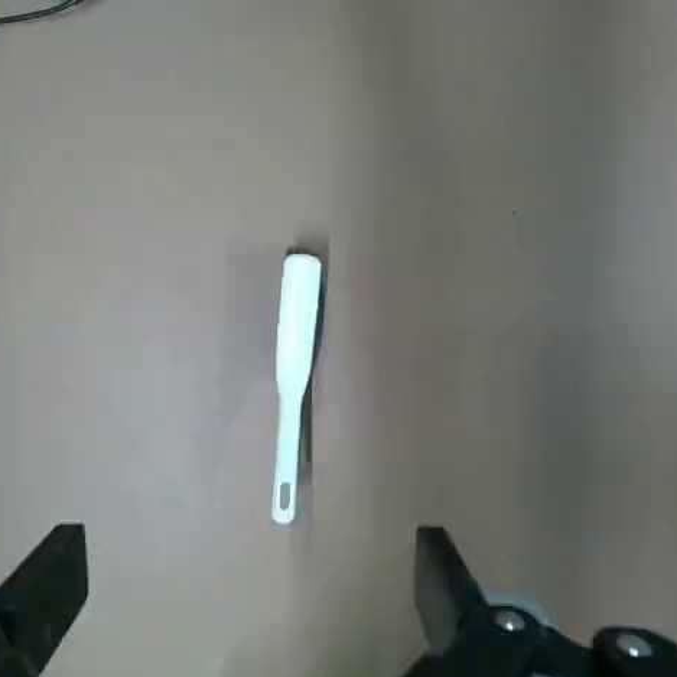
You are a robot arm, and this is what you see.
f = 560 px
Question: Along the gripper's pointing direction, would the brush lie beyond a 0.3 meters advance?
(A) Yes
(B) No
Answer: (A)

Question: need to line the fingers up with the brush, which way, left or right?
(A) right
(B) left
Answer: (A)

